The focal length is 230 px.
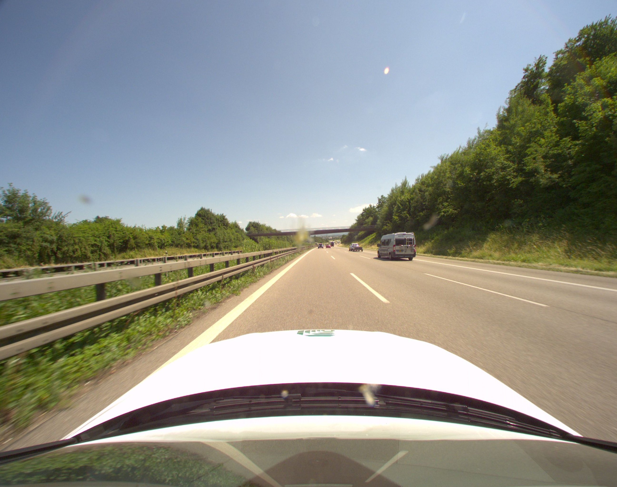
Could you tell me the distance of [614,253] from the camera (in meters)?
12.9

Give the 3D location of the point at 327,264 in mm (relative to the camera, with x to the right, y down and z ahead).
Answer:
(1095, 1595, 16654)

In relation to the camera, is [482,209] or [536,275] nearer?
[536,275]

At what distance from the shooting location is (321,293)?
6.96 m

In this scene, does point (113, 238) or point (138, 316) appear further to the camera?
point (113, 238)

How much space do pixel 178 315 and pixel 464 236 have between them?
3202cm

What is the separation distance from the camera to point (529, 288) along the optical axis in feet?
24.4

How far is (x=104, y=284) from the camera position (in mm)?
3750

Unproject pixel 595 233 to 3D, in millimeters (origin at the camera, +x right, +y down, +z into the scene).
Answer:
(18393, -570, 14995)

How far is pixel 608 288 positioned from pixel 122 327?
12932 mm

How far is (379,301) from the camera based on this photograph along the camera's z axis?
19.3 ft

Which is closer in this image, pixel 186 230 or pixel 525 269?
pixel 525 269

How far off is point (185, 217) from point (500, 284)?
2089 inches

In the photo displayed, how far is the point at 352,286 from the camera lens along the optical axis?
800 cm

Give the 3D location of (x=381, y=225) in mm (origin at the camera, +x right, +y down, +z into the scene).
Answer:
(22167, -5407, 74883)

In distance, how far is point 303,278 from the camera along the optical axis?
32.8 feet

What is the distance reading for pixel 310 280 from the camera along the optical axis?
9540 mm

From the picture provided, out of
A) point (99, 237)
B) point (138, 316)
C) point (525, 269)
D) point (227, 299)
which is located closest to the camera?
point (138, 316)

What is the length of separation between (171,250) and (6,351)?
44.8 metres

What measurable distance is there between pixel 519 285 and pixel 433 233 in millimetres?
31150

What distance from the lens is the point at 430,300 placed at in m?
5.93

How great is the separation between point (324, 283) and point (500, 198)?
2657cm

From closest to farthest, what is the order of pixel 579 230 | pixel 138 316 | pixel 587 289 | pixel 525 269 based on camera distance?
1. pixel 138 316
2. pixel 587 289
3. pixel 525 269
4. pixel 579 230
